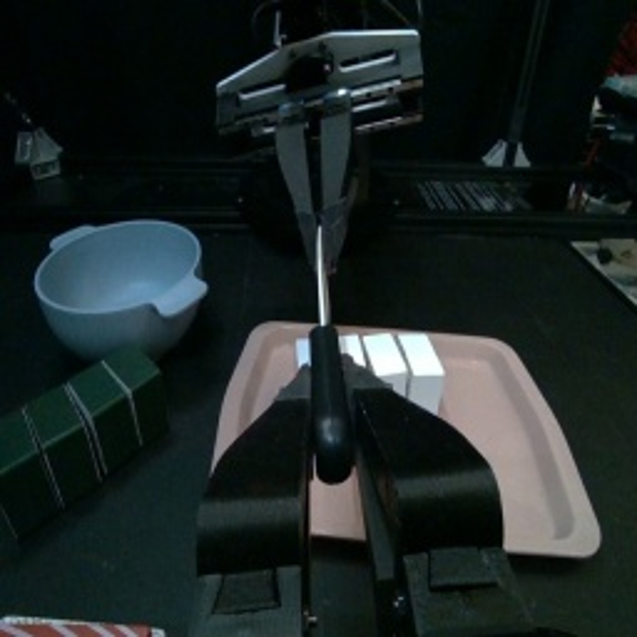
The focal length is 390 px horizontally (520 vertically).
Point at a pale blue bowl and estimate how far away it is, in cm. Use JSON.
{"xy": [113, 277], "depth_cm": 33.9}
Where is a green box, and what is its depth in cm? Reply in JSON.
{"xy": [75, 436], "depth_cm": 20.4}
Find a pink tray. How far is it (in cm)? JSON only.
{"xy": [533, 436], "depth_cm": 25.4}
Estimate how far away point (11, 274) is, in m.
0.383
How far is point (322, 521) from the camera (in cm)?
21.1
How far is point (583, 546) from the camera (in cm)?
20.1
